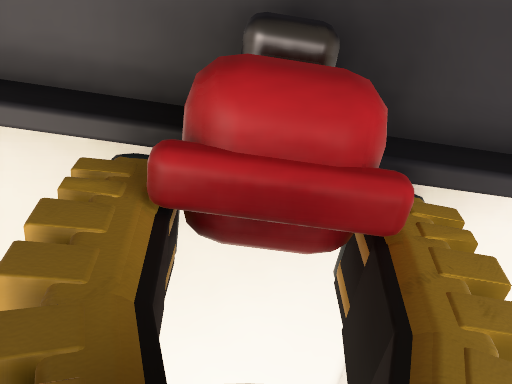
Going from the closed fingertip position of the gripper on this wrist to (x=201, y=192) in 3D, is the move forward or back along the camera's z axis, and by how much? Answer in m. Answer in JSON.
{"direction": "back", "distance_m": 0.026}

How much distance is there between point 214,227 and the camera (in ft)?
0.340

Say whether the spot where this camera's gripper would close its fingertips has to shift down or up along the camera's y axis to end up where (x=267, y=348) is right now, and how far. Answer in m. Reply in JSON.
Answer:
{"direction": "down", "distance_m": 0.060}

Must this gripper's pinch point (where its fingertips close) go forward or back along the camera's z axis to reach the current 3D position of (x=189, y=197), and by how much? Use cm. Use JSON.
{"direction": "back", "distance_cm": 2.5}

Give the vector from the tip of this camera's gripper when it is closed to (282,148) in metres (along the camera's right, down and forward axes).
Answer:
(0.004, -0.022, -0.026)

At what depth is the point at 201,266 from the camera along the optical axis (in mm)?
192

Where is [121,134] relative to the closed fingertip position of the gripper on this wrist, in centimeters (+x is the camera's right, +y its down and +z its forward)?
(-4.0, -3.0, 1.5)

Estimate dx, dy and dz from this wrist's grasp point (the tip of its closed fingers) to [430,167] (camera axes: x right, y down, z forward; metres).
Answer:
(0.050, -0.021, 0.019)

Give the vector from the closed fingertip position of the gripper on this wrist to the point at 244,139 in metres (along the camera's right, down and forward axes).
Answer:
(-0.004, -0.024, -0.027)

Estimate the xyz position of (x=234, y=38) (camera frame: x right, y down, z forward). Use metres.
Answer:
(-0.006, -0.045, 0.135)

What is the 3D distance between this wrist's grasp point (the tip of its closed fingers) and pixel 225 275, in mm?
81

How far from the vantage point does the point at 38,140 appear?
16.3cm

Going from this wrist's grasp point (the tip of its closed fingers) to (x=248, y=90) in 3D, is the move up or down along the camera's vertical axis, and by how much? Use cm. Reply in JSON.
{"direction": "up", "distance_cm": 3.3}

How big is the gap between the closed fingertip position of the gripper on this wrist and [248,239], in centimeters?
1.3

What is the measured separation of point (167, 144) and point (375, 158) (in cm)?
4.3

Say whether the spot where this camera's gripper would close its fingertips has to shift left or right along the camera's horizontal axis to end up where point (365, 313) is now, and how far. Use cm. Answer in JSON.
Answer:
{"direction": "right", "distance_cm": 2.2}

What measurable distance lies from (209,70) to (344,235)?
4.7 centimetres

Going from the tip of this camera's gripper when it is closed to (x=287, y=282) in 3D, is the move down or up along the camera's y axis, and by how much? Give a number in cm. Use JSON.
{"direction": "down", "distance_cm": 2.5}

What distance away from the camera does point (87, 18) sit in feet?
0.433

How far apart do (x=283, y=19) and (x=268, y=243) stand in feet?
0.175
